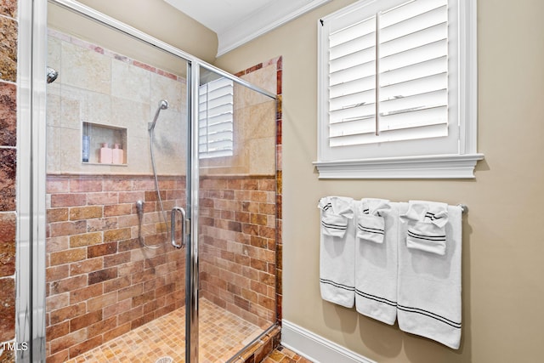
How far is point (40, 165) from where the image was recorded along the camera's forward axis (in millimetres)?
737

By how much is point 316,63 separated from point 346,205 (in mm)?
898

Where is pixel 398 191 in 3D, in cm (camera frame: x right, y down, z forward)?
(65, 5, 126)

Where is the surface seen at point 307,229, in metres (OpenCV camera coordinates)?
(0.23, 0.32, 1.60)

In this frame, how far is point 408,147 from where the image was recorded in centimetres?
122

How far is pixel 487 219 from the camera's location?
1054 millimetres

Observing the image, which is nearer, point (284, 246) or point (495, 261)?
point (495, 261)

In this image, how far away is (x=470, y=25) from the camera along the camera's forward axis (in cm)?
107

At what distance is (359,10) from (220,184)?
4.07 ft

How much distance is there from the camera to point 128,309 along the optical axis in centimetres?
136

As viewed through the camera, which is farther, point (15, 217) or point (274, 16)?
point (274, 16)

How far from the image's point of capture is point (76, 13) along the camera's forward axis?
91 cm

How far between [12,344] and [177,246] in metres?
0.70

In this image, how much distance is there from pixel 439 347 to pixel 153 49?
1924 mm

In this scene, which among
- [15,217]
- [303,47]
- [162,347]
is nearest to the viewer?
[15,217]

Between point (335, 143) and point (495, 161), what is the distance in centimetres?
72

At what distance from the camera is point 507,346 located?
1016 mm

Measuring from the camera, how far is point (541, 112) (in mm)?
952

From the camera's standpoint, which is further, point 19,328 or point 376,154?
point 376,154

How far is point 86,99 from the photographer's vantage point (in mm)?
1119

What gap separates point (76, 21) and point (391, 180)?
1.55 metres

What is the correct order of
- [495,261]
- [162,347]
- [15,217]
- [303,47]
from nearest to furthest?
[15,217] < [495,261] < [162,347] < [303,47]

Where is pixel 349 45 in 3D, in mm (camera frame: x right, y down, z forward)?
(437, -765, 1383)
